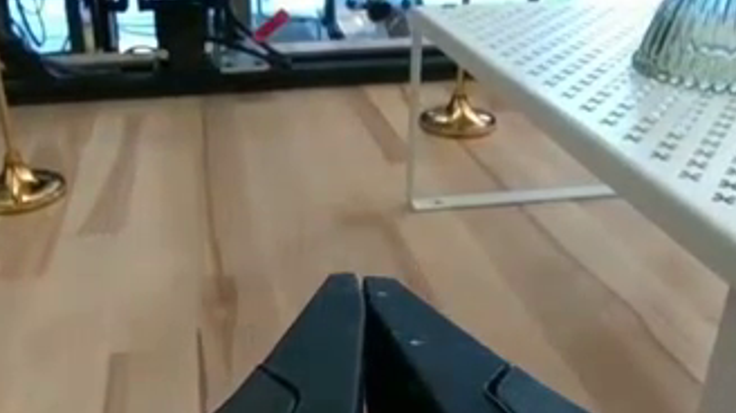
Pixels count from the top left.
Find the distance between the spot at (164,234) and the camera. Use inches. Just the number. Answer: 18.4
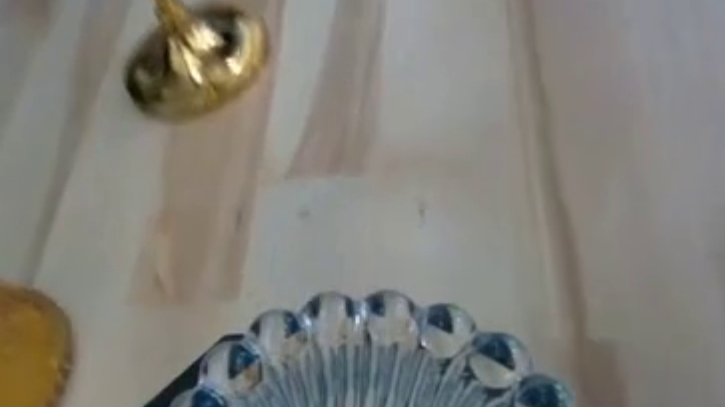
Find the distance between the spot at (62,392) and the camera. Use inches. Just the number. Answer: 8.0
